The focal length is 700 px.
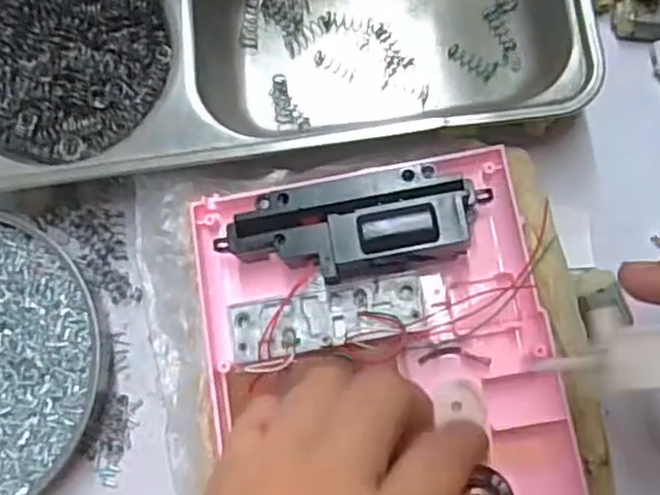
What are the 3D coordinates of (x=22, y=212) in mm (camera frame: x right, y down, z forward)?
(-141, -17, 328)

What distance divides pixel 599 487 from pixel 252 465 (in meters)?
0.127

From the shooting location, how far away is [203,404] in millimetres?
276

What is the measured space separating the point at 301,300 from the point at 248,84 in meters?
0.108

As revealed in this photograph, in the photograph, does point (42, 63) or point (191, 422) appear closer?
point (191, 422)

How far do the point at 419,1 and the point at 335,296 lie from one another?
150 mm

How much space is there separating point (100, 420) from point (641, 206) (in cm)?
26.0

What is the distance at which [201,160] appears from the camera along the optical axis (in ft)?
0.973

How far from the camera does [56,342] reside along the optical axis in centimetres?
31.5

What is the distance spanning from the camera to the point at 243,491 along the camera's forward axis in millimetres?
224

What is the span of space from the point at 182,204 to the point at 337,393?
0.110 metres

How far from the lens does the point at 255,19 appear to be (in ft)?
1.085

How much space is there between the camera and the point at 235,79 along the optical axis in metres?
0.323

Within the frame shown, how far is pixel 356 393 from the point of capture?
0.232 meters

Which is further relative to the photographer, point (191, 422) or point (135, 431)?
point (135, 431)

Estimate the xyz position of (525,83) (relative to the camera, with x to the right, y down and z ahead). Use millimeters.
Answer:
(88, -74, 308)

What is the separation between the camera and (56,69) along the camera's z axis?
1.011 ft

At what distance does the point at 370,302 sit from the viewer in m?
0.277

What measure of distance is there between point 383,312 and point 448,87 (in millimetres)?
113

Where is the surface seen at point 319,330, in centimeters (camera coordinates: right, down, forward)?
(-0.4, 3.2, 27.7)

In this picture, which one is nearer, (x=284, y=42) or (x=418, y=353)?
(x=418, y=353)
